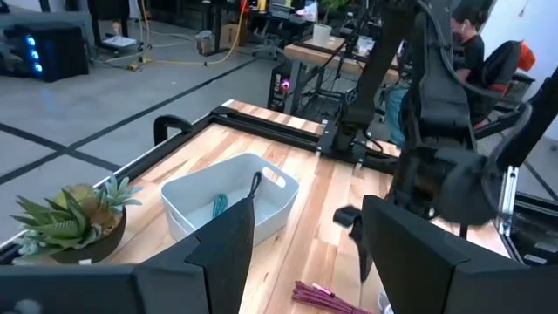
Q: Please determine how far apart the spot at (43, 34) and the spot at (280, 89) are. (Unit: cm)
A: Roughly 220.0cm.
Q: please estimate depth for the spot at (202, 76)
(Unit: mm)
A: I'd say 3547mm.
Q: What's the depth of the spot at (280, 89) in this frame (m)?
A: It's 2.644m away.
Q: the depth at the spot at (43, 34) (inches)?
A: It's roughly 99.6in from the lens.
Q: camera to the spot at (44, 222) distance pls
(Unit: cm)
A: Approximately 31.3cm.
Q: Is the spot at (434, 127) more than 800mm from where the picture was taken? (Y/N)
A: N
